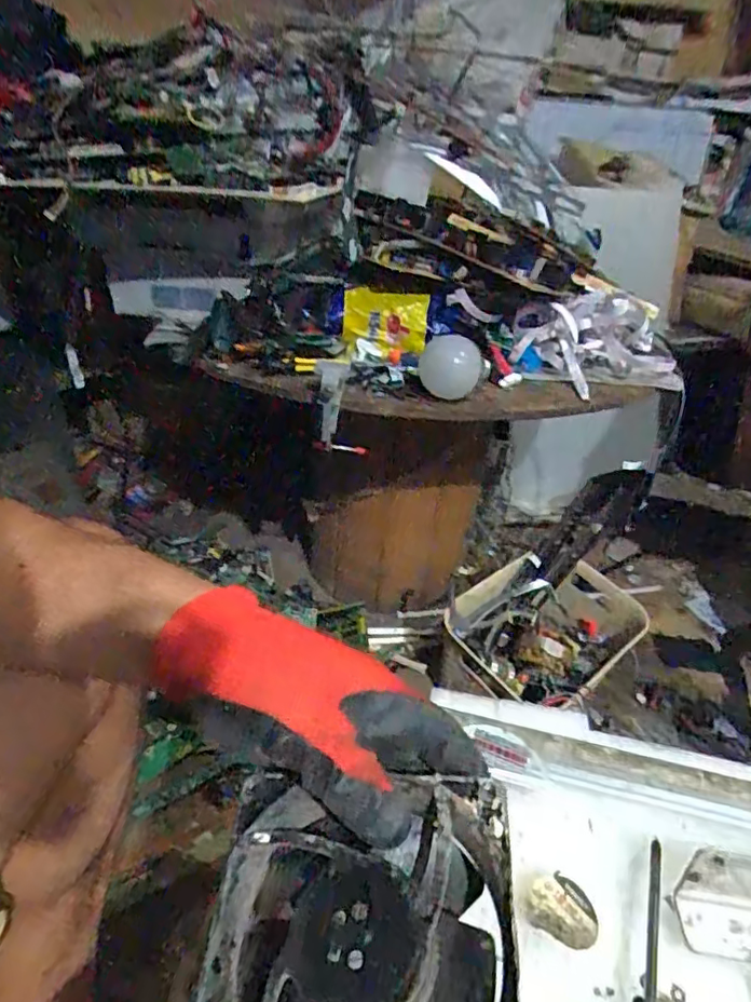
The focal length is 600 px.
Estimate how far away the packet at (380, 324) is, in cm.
71.5
